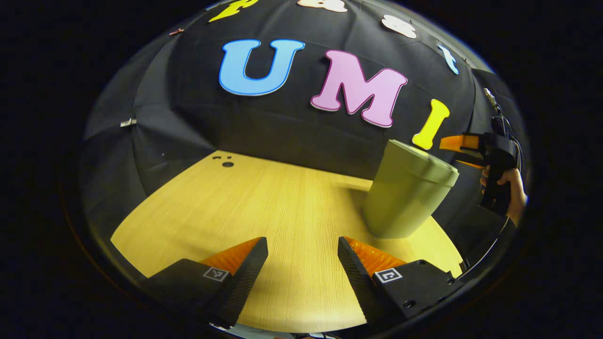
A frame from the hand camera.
**Could you estimate how far the spot at pixel (189,147) is from the camera? Report lengths in centimeters.**
59.1 cm

**is the spot at pixel (215,160) further away than 30 cm from cam
Answer yes or no.**
yes

**Say the depth of the spot at pixel (308,181). Report lengths in centimeters.**
64.1 cm

**Of the spot at pixel (290,170) and the spot at pixel (407,252), which one is farther from the camera?**
the spot at pixel (290,170)

**Range to the spot at pixel (399,78)? Report lengths in centimeters.**
39.4 cm

**From the camera, how far is the spot at pixel (247,192)? Report lengths in centimeters.**
47.1 cm

